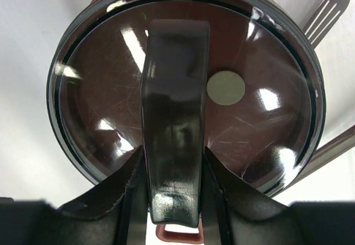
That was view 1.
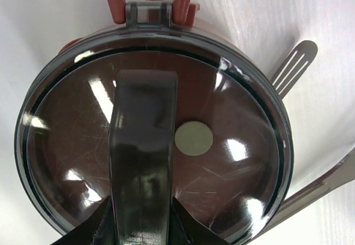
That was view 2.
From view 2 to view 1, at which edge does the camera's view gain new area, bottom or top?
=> Bottom
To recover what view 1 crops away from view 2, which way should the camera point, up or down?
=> Up
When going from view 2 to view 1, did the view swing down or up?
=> Down
